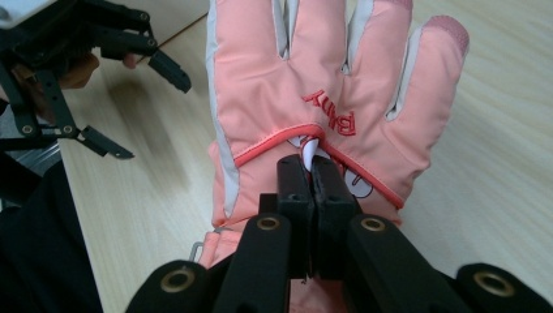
> Please report the distance between the lens and the pink glove at x=313, y=98. [mm]
I'd estimate 105 millimetres.
> How much distance separates the camera from the spot at x=56, y=269? [mm]
The spot at x=56, y=269 sits about 323 millimetres away.
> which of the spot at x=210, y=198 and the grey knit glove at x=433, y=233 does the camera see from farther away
I don't see a grey knit glove.
